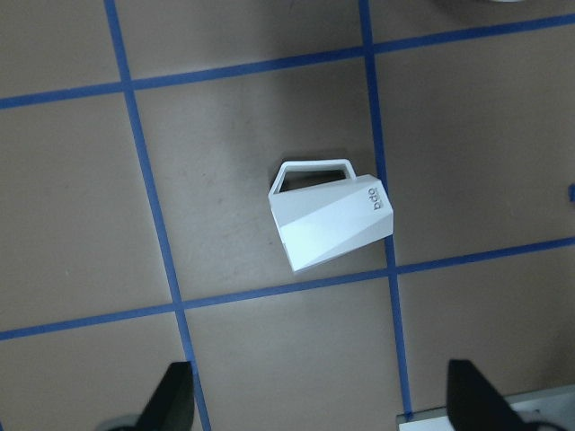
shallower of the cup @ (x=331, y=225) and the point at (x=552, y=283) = cup @ (x=331, y=225)
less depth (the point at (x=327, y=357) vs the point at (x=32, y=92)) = point at (x=32, y=92)
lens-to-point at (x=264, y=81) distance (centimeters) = 41
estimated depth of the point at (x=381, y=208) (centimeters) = 38
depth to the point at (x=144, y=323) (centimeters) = 46
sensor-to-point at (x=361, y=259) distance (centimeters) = 46
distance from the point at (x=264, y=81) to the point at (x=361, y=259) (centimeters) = 22
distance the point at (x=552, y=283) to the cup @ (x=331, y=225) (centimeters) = 30
